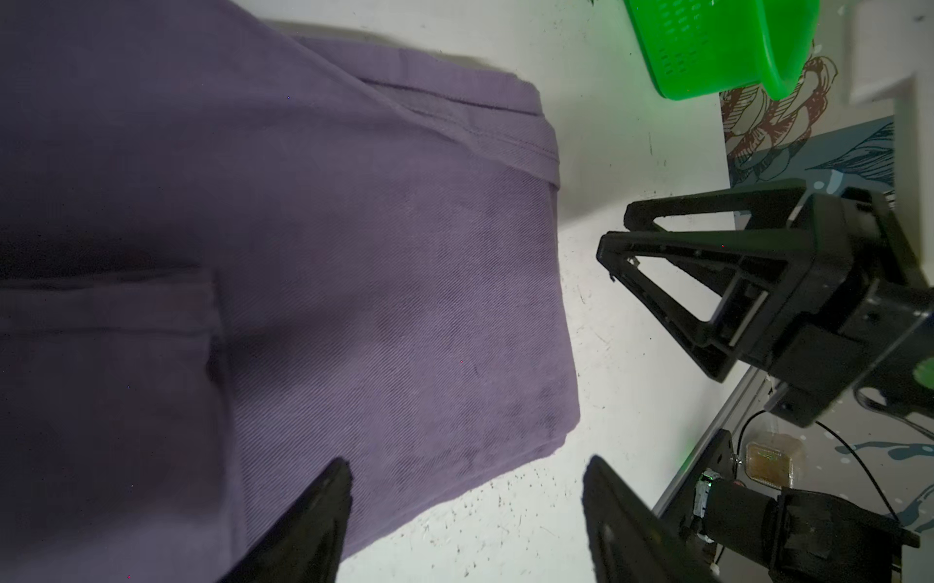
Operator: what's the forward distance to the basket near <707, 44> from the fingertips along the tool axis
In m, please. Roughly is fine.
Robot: Around 0.29 meters
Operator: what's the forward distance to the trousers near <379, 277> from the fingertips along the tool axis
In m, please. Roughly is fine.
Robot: Around 0.08 meters
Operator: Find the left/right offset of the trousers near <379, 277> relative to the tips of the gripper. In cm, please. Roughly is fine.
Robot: 4 centimeters to the left
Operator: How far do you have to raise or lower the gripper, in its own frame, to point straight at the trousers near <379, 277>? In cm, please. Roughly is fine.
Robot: 2 centimeters up
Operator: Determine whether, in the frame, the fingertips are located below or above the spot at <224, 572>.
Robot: Above
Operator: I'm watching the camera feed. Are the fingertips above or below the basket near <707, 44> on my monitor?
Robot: Below
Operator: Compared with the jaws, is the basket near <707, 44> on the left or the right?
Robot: Right
